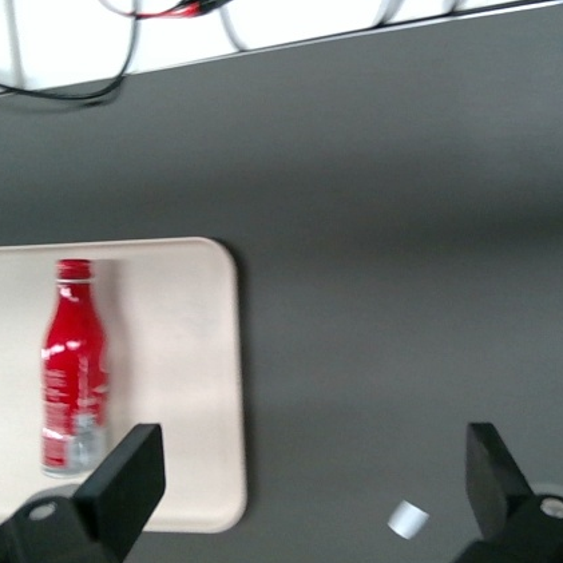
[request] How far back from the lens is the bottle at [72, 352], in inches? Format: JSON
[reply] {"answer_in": 17.6}
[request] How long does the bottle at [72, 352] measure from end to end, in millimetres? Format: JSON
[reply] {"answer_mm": 190}
